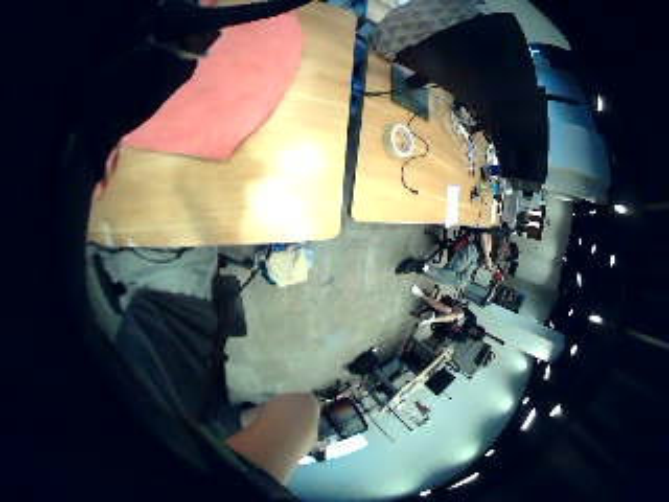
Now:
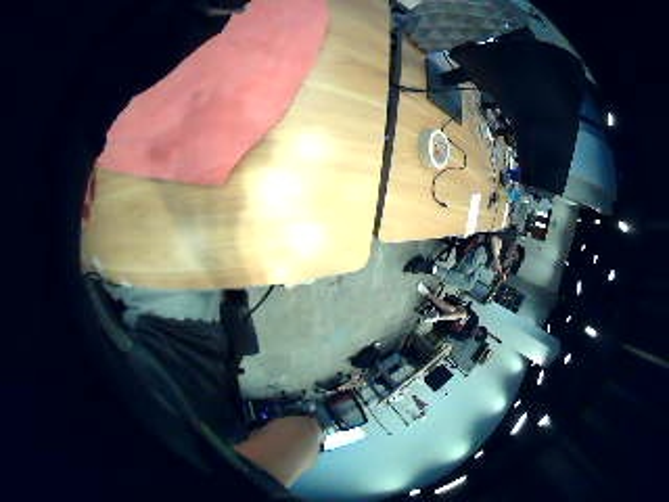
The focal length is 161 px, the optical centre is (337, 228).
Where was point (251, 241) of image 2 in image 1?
[243, 206]
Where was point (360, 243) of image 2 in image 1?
[332, 215]
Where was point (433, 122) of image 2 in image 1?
[398, 119]
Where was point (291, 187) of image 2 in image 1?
[275, 166]
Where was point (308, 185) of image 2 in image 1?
[287, 165]
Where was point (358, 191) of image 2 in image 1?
[328, 171]
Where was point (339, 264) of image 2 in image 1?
[315, 232]
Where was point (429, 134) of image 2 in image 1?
[391, 128]
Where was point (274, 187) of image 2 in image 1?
[263, 166]
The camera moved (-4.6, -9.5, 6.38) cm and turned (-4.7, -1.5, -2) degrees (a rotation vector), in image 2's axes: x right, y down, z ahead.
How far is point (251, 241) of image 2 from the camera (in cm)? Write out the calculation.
In image 1: (243, 206)
Lens distortion: too large to triangulate
Estimated depth ≈ 23.0 cm
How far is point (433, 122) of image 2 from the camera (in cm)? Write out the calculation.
In image 1: (398, 119)
Lens distortion: too large to triangulate
Estimated depth ≈ 39.1 cm
